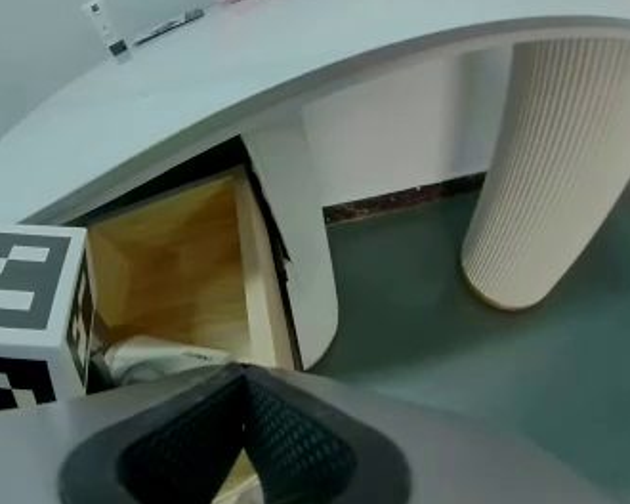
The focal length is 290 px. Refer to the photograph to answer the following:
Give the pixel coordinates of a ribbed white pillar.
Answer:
(567, 153)

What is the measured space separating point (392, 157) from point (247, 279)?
2.528ft

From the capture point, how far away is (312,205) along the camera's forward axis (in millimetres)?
436

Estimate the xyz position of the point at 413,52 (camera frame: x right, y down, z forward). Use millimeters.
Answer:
(57, -104, 136)

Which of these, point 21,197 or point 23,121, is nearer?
point 21,197

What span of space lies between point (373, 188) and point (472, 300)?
0.443 meters

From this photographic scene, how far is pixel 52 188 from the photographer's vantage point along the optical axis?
108 millimetres

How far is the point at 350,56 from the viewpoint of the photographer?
0.415 ft

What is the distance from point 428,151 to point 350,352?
624 millimetres

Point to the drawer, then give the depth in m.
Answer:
[184,254], 0.366 m

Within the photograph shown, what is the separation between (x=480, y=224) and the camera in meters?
0.698

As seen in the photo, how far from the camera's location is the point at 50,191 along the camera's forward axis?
0.107 metres

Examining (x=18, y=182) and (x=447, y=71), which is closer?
(x=18, y=182)

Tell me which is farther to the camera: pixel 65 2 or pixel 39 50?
pixel 39 50

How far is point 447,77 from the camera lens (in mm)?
687

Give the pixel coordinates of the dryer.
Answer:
(155,359)

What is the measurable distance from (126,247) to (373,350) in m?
0.636

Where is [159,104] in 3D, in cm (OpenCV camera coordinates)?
(-9.0, -8.9, 14.2)

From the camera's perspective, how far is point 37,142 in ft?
0.589

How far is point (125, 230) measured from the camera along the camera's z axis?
0.317 metres
